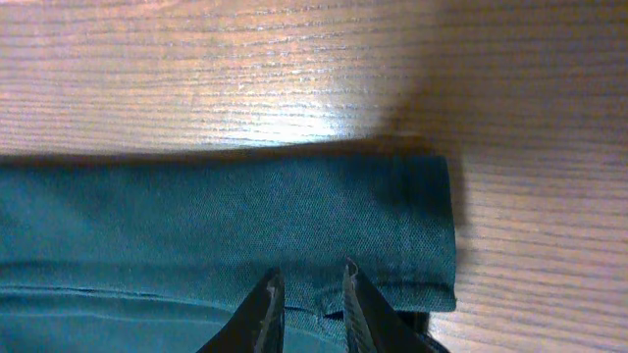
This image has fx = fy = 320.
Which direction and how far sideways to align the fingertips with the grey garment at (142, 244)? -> Left by 8.4 centimetres
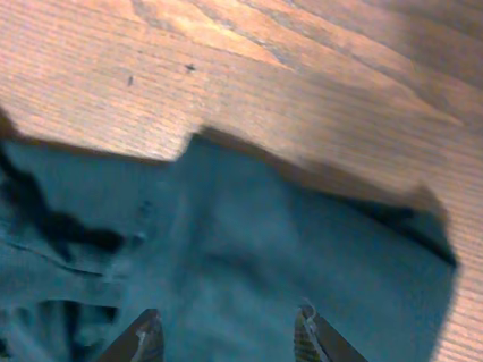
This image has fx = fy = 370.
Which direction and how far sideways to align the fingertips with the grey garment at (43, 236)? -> Left by 10.3 centimetres
